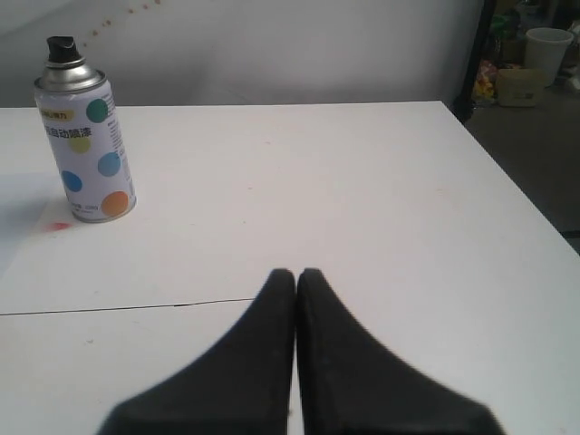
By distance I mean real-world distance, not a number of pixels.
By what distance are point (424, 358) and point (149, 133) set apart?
1.490 ft

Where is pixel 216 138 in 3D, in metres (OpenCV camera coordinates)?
(-0.098, -0.083, 0.600)

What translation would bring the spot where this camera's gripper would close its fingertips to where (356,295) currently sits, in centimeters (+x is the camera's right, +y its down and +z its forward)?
(5.4, 4.5, 24.5)

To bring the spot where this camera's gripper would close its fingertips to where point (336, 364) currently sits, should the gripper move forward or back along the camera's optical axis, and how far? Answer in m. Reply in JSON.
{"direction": "back", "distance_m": 0.049}

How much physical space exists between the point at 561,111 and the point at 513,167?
910 millimetres

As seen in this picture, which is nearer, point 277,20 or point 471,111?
point 277,20

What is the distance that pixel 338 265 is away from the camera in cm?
39.5

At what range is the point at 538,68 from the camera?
2988mm

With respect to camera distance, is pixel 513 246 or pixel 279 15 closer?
pixel 513 246

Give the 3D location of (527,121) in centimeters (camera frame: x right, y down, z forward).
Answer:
(137.8, -45.0, 260.2)

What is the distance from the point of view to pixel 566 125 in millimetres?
2559

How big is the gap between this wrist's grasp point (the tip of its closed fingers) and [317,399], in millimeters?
58

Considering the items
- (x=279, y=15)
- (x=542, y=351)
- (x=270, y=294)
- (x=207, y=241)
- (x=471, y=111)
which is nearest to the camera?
(x=270, y=294)

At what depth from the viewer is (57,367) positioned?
306 millimetres

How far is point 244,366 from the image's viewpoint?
70 mm

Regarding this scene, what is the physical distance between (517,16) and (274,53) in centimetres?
343.4

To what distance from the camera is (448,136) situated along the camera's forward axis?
61.5 centimetres

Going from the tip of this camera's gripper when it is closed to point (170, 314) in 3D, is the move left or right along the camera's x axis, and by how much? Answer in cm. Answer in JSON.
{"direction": "left", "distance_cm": 9.3}

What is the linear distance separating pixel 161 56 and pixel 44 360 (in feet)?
1.782

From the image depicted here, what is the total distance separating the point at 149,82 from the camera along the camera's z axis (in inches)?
29.64

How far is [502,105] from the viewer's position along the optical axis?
9.156 ft

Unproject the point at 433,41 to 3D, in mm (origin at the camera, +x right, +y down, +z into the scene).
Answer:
(237, -260, 737)

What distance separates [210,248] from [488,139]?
7.606 ft

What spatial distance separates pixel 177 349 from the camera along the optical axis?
1.049 ft

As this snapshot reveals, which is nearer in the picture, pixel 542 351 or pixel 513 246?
pixel 542 351

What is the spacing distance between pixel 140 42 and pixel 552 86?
3.192 metres

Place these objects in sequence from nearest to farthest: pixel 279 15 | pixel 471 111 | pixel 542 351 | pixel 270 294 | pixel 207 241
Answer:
1. pixel 270 294
2. pixel 542 351
3. pixel 207 241
4. pixel 279 15
5. pixel 471 111
